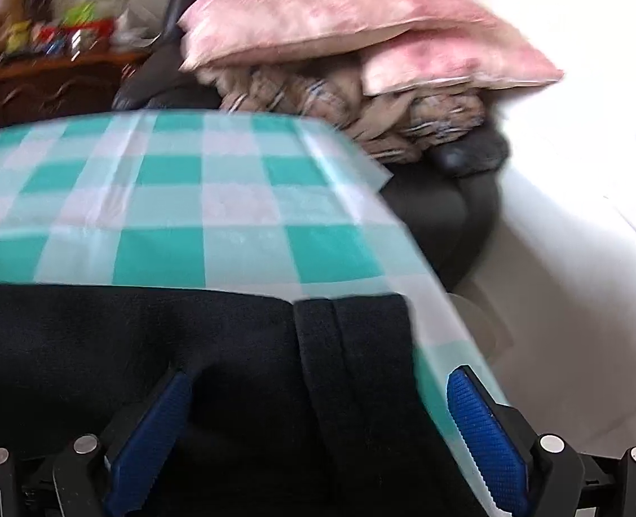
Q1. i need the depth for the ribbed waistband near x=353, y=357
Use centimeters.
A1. It's roughly 11.6 centimeters from the lens.

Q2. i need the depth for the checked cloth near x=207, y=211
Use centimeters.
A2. It's roughly 24.5 centimeters from the lens.

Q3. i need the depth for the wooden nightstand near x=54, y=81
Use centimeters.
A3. It's roughly 65.7 centimeters from the lens.

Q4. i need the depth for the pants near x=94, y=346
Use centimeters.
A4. It's roughly 10.6 centimeters from the lens.

